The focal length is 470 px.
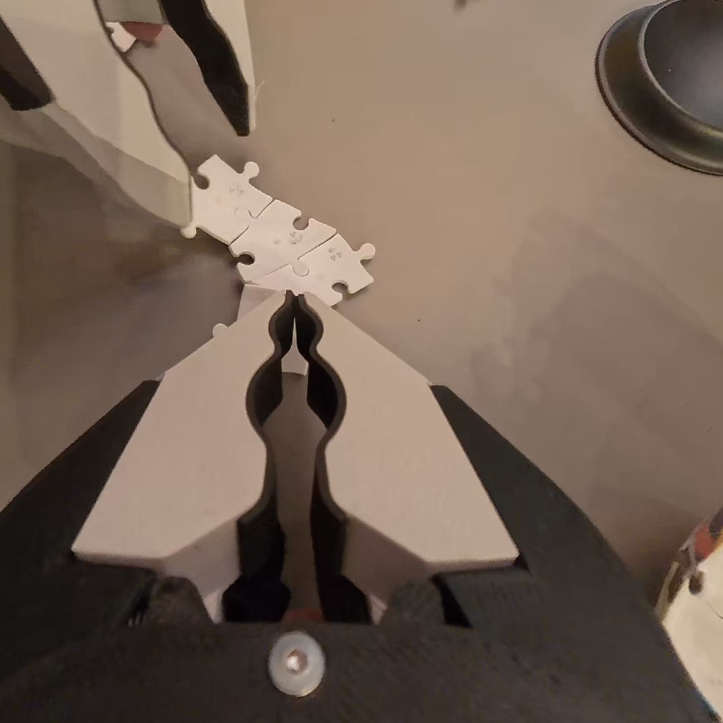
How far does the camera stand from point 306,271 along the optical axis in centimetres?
16.4

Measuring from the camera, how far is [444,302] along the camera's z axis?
0.173 meters

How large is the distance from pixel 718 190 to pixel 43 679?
26.0 centimetres

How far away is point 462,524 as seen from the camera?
0.238 ft

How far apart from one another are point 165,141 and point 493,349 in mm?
125

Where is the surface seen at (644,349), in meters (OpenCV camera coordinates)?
(0.099, -0.005, 0.184)

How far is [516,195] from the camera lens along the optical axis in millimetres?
191

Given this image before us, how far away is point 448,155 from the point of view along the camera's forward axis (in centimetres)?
19.0

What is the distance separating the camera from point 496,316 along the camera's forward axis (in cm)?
17.6

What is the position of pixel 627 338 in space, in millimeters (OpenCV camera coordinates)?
(93, -9, 184)

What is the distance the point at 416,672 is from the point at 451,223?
158 millimetres

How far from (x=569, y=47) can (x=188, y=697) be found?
26.6 cm

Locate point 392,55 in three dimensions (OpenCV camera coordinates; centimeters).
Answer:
(1.2, -13.1, 19.8)

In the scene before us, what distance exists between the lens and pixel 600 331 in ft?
0.599

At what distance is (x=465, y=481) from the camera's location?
0.079 m

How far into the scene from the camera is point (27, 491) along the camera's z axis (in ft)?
0.218
